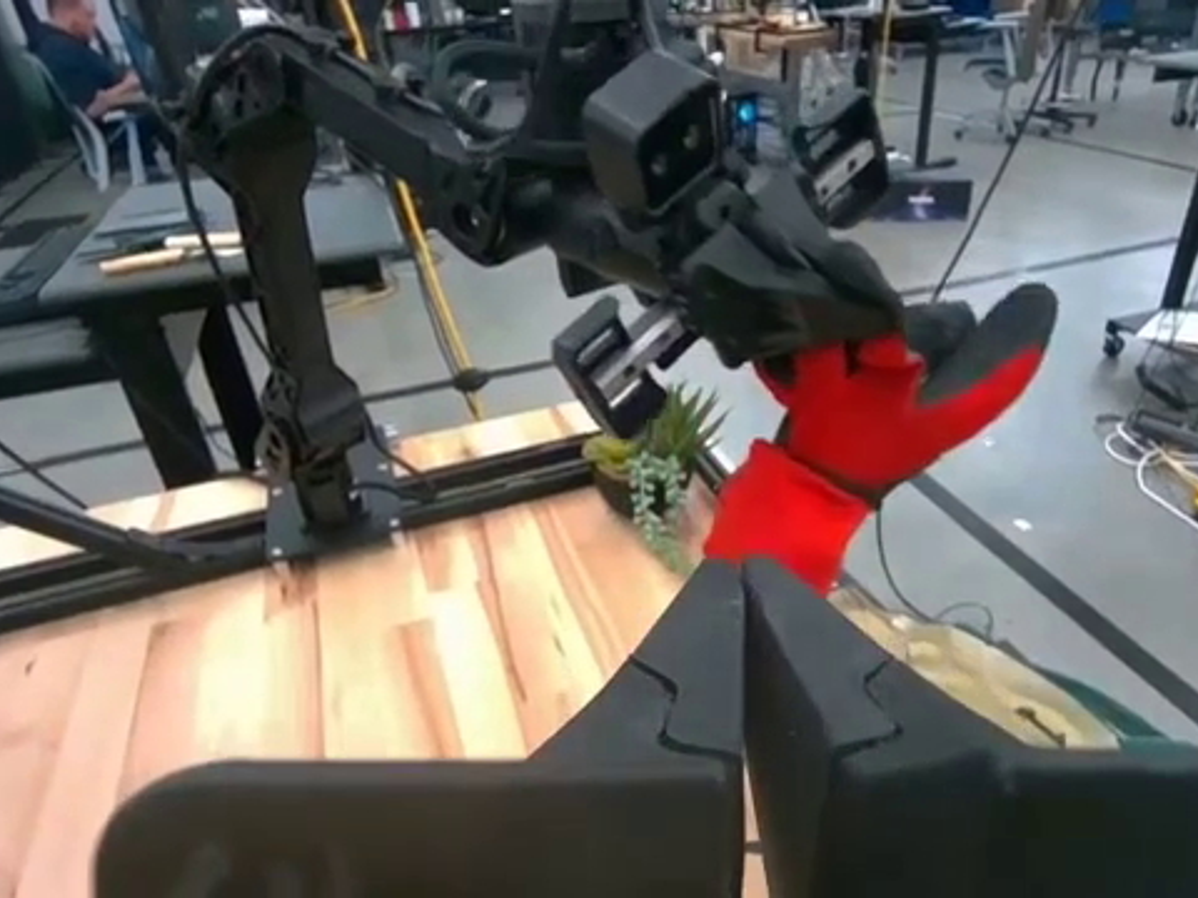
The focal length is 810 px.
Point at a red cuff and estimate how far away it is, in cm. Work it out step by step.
Position in the image: (792, 520)
Edge pixels: (721, 491), (844, 553)
Apparent size = sqrt((844 - 721)^2 + (553 - 491)^2) = 138 px
Actual size: about 6.1 cm
Distance = focal length * actual size / apparent size = 810 * 6.1 / 138 = 35.8 cm
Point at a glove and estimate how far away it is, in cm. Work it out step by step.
Position in the image: (897, 397)
Edge pixels: (806, 351), (923, 467)
Apparent size = sqrt((923 - 806)^2 + (467 - 351)^2) = 165 px
Actual size: about 6.9 cm
Distance = focal length * actual size / apparent size = 810 * 6.9 / 165 = 33.9 cm
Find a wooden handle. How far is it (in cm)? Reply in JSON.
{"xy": [163, 258], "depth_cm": 107.9}
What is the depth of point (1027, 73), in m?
5.826
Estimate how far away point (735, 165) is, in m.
0.337
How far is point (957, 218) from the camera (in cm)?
438.0
